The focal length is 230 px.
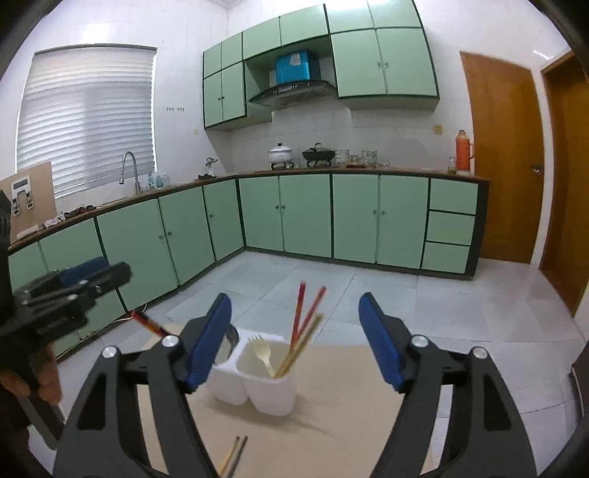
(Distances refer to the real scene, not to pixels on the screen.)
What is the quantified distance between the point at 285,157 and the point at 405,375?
2109 millimetres

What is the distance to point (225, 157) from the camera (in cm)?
253.7

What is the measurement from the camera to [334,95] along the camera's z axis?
1.762 m

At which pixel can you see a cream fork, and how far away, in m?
(261, 353), 0.293 m

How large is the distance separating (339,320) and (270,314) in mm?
415

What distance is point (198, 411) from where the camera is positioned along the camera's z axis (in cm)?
26.7

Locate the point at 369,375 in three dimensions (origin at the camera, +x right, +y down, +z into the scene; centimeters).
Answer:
(13.0, 23.7, 33.3)

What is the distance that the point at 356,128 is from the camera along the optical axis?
187.6cm

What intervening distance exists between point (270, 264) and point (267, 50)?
202.6 centimetres

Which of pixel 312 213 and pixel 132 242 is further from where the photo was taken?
pixel 312 213

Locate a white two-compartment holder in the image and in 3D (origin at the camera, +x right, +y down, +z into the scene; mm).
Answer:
(272, 389), at (-30, 188, 241)

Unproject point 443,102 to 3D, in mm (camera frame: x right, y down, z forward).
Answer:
(1296, -1221, 1394)

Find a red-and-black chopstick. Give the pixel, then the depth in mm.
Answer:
(147, 323), 221 mm

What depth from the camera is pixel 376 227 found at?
160.0 centimetres

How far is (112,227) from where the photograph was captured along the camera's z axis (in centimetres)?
106.3

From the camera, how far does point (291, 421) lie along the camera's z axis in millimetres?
261

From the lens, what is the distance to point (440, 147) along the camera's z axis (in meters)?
1.572

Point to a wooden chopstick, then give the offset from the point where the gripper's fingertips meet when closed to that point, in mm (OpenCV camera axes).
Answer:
(301, 345), offset (4, 72, 88)

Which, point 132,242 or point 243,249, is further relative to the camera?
point 243,249

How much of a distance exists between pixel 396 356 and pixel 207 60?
2.947 metres

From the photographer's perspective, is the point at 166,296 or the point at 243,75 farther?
the point at 243,75
